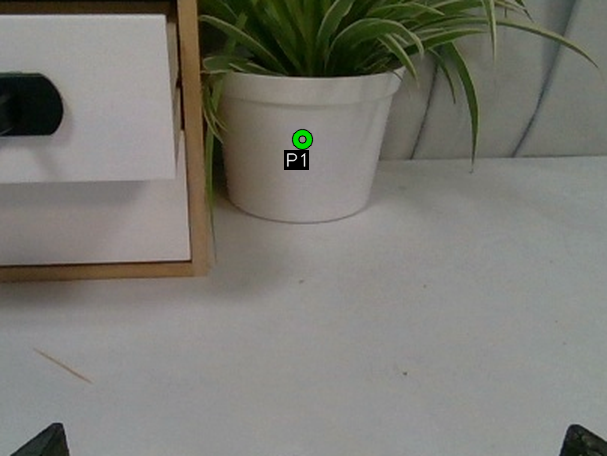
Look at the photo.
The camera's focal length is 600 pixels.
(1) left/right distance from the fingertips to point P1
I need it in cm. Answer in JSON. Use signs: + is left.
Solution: {"left_cm": -3.1}
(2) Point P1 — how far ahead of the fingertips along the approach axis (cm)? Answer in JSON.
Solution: {"value_cm": 41.6}
